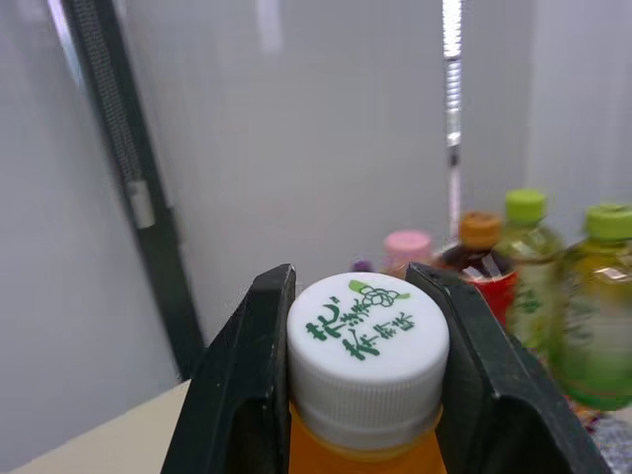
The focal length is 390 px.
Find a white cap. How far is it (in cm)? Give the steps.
Position in the image: (369, 340)
Edge pixels: (368, 274), (368, 449)
Span in the image = 449 - 274 = 175 px
Actual span ≈ 3.4 cm
Depth = focal length × actual span / span in the image = 390 × 3.4 / 175 = 7.6 cm
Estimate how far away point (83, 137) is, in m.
0.514
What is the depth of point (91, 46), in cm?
47.9
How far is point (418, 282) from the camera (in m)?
0.087
